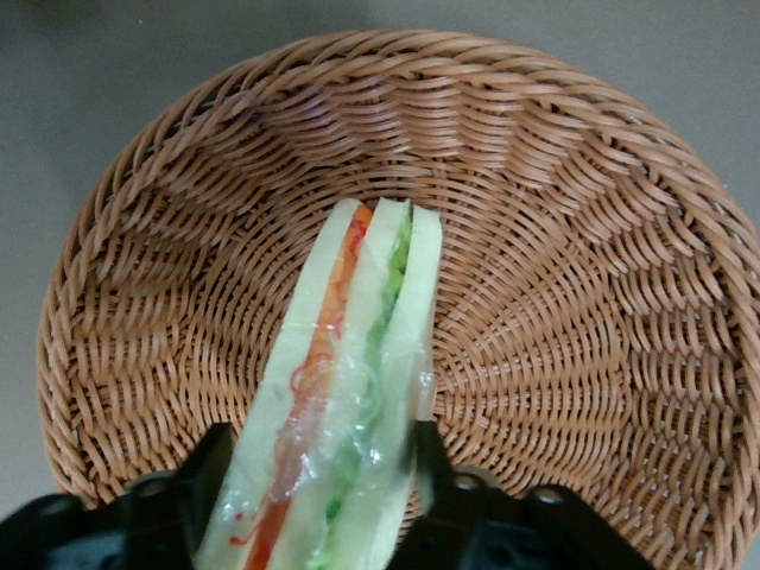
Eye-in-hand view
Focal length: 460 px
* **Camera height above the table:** 22 cm
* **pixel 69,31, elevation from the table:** 0 cm
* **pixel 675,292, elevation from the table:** 4 cm
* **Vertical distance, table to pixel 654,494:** 3 cm
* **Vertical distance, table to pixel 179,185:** 4 cm
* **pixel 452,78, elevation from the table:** 5 cm
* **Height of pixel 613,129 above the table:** 5 cm
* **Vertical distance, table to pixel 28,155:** 0 cm
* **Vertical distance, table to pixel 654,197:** 5 cm
